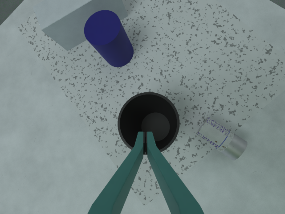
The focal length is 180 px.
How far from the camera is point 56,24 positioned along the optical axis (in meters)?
0.29

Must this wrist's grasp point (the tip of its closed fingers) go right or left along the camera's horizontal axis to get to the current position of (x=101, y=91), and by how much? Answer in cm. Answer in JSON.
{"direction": "left", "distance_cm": 7.9}

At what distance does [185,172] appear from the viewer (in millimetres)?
274

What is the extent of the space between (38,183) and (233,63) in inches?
15.50

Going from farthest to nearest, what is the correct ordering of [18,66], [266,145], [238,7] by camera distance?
[18,66] → [238,7] → [266,145]

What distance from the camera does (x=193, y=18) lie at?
31.5 centimetres

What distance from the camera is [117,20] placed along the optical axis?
251 mm

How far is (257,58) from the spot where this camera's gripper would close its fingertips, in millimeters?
241

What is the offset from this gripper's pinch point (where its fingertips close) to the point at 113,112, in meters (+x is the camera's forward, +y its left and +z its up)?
(0.149, 0.053, 0.018)

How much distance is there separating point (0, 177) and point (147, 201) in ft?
0.92

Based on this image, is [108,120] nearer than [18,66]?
Yes

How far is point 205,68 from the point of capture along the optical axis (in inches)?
11.62

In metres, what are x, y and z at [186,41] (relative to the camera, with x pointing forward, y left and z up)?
(0.309, -0.077, 0.114)

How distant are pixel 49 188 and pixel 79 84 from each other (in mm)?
192

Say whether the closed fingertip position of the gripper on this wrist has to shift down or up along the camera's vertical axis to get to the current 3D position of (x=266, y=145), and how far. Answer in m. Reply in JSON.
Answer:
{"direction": "down", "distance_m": 0.029}

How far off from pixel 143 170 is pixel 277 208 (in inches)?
7.62

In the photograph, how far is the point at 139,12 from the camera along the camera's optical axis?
0.34m

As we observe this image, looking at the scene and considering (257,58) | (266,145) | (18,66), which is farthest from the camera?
(18,66)

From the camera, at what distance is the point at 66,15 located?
27.9 cm

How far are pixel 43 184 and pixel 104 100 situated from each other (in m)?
0.18

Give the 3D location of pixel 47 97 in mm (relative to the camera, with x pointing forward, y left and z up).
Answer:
(343, 184, 19)

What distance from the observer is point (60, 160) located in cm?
31.6

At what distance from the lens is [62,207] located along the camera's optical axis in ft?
0.99

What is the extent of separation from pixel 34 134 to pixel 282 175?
41.3cm

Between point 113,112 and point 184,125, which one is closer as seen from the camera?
point 184,125

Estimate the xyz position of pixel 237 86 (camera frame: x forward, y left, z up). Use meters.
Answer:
(0.281, -0.151, 0.033)
